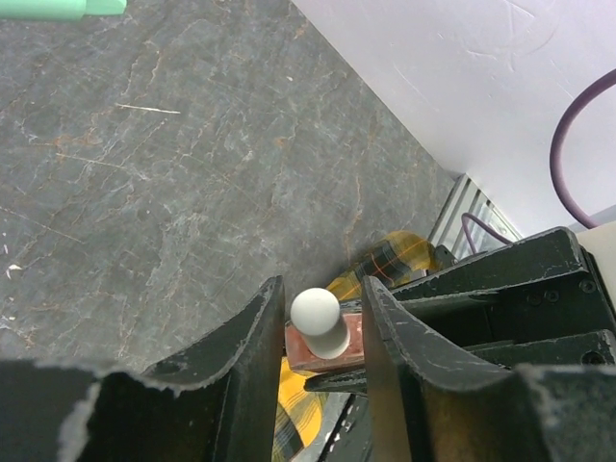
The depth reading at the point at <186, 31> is fifty-six centimetres.
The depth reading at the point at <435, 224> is sixty-nine centimetres.
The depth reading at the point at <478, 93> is sixty-nine centimetres.
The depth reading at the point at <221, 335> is nine centimetres.
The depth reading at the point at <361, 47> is seventy-four centimetres.
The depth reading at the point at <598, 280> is seventeen centimetres.
